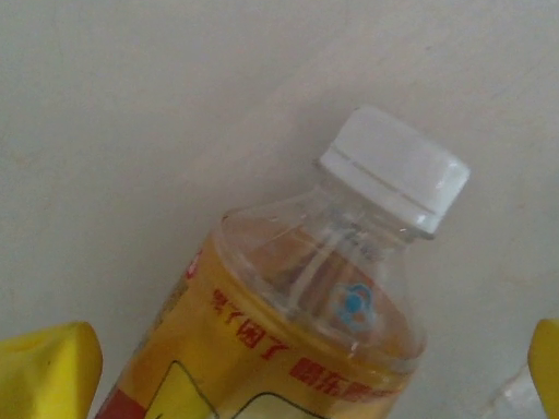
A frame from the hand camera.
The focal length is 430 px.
Question: If the bottle seen at x=285, y=342 is to end up where the ribbed white cap seen at x=406, y=174 is now, must it go right or left in the camera view?
1. right 2. left
Answer: 1

Question: If a robot asked for the item further left, in the camera's view, chose wrongly, which did it take, the bottle seen at x=285, y=342 or the ribbed white cap seen at x=406, y=174?
1. the bottle 2. the ribbed white cap
Answer: 2

